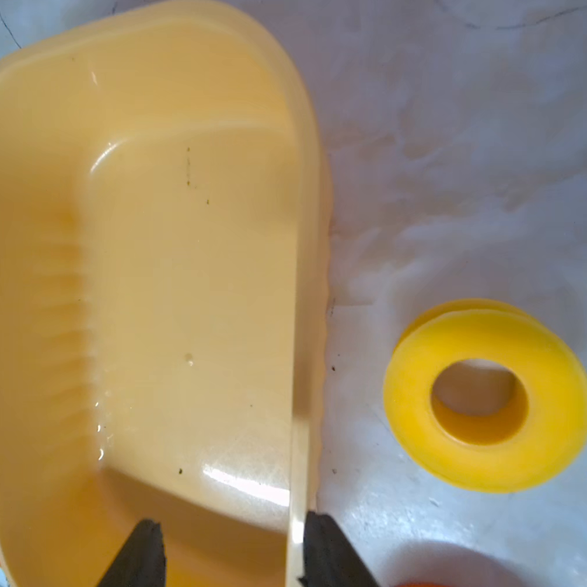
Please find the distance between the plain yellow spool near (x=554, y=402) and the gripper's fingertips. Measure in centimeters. I'd put it at 10 centimeters.
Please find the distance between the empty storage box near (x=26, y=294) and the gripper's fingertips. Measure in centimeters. I'd put it at 17 centimeters.
